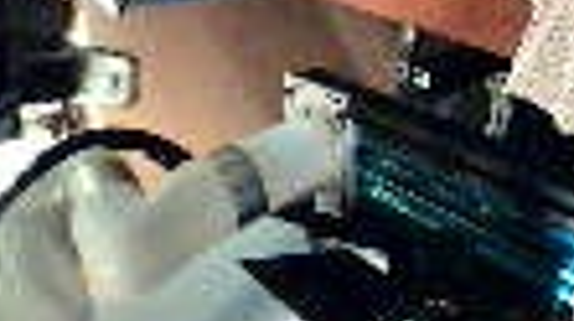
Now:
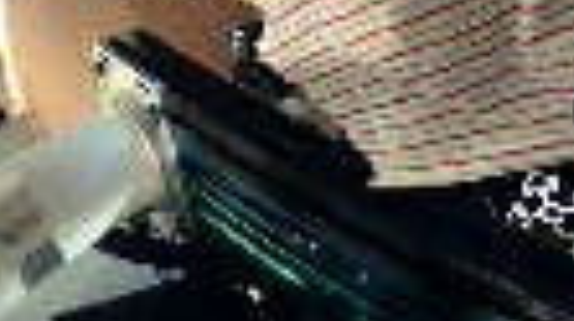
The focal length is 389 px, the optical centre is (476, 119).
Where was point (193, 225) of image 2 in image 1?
[353, 200]
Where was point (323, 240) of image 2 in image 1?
[460, 188]
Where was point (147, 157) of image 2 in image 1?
[331, 148]
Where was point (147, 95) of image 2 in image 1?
[337, 104]
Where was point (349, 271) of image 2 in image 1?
[477, 209]
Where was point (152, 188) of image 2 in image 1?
[331, 171]
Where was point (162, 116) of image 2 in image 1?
[348, 118]
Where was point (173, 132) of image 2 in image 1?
[355, 129]
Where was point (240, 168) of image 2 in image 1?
[409, 146]
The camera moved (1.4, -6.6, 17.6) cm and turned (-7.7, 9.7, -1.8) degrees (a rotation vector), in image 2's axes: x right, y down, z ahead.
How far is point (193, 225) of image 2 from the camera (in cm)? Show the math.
Match in image 1: (353, 200)
Lens distortion: too large to triangulate
Depth by eye ≈ 31.5 cm
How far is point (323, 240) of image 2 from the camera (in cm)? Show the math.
Match in image 1: (460, 188)
Lens distortion: too large to triangulate
Depth by eye ≈ 25.0 cm
